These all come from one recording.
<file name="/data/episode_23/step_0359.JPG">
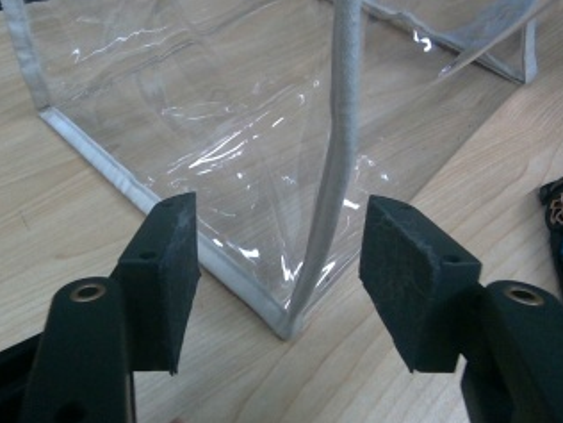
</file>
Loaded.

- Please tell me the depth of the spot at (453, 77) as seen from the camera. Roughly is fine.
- 28 cm
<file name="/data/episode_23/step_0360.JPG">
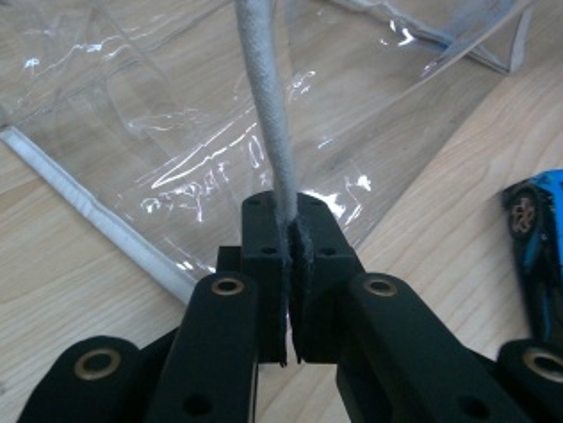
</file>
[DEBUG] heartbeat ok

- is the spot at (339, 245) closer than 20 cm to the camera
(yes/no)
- yes
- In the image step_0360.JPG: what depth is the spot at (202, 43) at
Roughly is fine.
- 27 cm
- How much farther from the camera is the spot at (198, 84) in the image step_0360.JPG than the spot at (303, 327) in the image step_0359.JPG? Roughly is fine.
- 7 cm
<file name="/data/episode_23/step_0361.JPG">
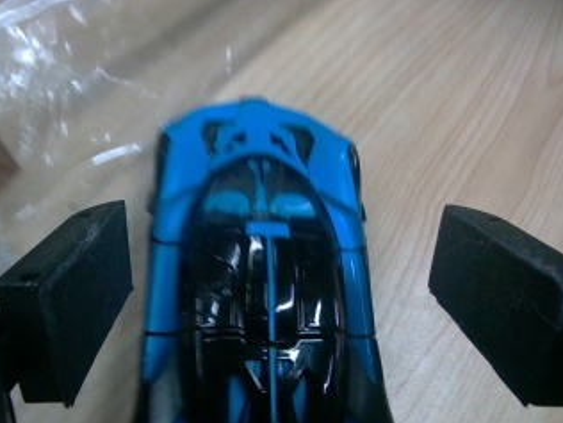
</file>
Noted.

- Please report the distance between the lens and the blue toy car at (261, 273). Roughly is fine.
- 9 cm
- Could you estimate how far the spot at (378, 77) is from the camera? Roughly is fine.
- 19 cm
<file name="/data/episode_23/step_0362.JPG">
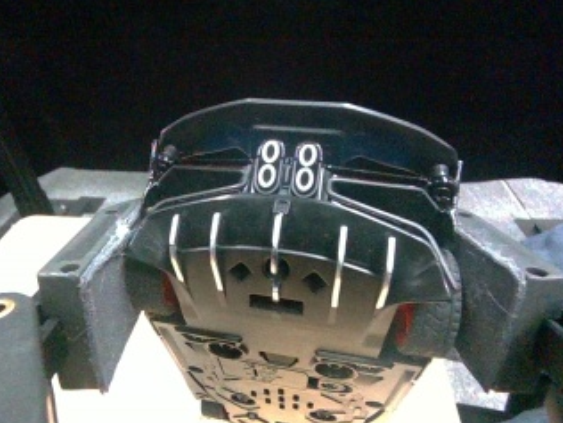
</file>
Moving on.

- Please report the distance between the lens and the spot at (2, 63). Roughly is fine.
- 129 cm
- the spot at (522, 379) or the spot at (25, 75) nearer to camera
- the spot at (522, 379)
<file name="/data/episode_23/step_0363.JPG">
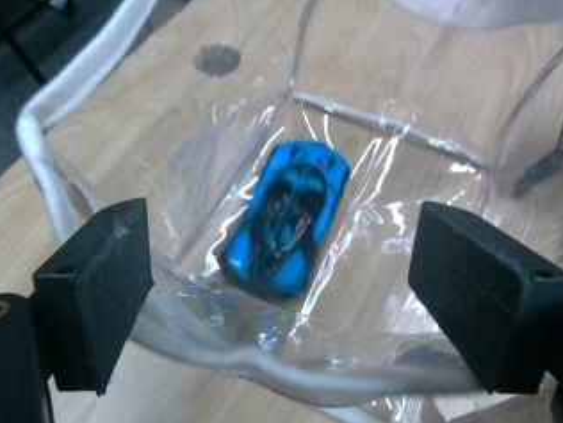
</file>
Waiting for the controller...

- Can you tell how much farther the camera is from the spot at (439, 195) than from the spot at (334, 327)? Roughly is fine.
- 6 cm
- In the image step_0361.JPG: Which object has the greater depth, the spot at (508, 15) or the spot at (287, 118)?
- the spot at (508, 15)
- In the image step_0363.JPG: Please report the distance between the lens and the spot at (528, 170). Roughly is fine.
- 36 cm
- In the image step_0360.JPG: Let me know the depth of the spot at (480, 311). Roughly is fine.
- 17 cm
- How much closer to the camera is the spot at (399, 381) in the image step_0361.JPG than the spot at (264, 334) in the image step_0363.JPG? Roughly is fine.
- 14 cm
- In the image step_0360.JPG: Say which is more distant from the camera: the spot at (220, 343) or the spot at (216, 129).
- the spot at (216, 129)
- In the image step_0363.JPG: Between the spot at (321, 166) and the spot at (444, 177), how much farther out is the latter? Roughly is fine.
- 5 cm
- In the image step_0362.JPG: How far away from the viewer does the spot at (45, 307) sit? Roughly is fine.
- 7 cm
